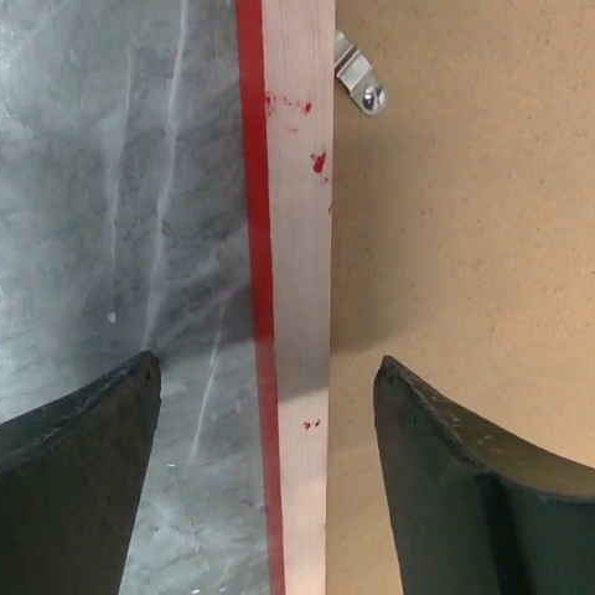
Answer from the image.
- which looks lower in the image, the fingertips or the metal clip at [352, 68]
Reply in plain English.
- In the image, the fingertips appear lower than the metal clip at [352, 68].
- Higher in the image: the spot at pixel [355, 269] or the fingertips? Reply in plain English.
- The spot at pixel [355, 269] is higher in the image.
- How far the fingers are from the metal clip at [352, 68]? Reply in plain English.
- I estimate 3.1 inches.
